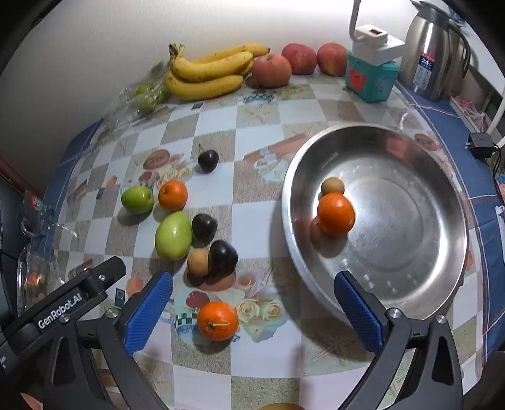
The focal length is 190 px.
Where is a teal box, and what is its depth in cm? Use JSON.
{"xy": [372, 83], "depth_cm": 21.5}
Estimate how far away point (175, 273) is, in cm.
19.6
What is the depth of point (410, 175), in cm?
18.6
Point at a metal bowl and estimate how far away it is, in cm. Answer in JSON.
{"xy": [404, 249], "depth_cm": 16.0}
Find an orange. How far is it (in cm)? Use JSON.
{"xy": [335, 211], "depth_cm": 15.6}
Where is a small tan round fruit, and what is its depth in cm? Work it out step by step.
Location: (199, 256)
Endpoints: (198, 248), (198, 276)
Size in the image = 276 - 248 = 28 px
Actual size ≈ 2.7 cm
Distance from the camera = focal length × actual size / size in the image = 190 × 2.7 / 28 = 18.3 cm
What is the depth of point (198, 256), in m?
0.176
